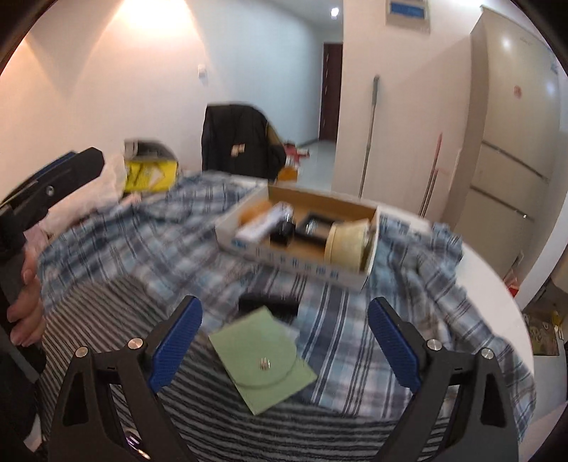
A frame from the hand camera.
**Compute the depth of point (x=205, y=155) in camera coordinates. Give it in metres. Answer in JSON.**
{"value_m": 1.488}

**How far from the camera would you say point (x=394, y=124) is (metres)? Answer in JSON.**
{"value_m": 1.233}

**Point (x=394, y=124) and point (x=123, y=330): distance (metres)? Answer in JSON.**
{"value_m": 1.684}

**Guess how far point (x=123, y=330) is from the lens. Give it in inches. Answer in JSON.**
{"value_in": 7.3}

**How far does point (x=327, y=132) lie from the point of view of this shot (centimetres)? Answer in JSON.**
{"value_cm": 403.8}

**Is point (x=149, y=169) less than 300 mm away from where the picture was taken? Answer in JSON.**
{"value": false}

